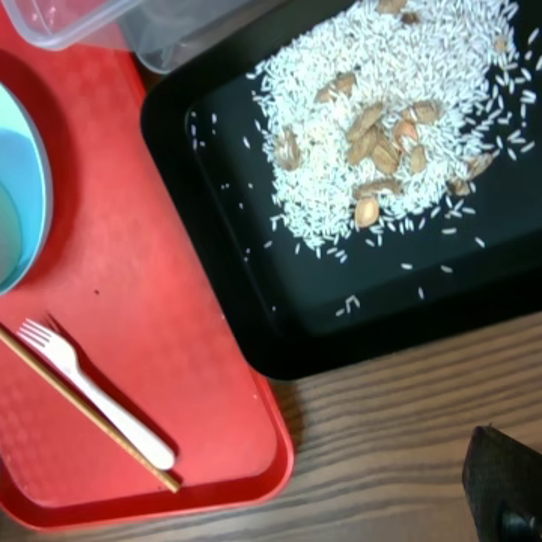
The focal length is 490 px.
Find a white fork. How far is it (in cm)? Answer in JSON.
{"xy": [45, 341], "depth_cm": 38.4}
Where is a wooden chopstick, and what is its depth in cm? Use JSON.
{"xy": [122, 443], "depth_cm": 38.1}
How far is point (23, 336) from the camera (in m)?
0.394
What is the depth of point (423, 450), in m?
0.309
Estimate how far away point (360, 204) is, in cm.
27.7
